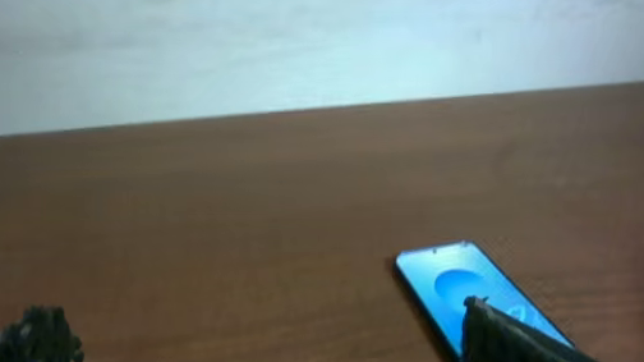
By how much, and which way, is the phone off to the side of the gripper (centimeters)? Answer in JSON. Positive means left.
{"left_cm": -14.2}

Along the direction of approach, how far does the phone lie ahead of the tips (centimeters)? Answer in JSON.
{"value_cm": 19.1}

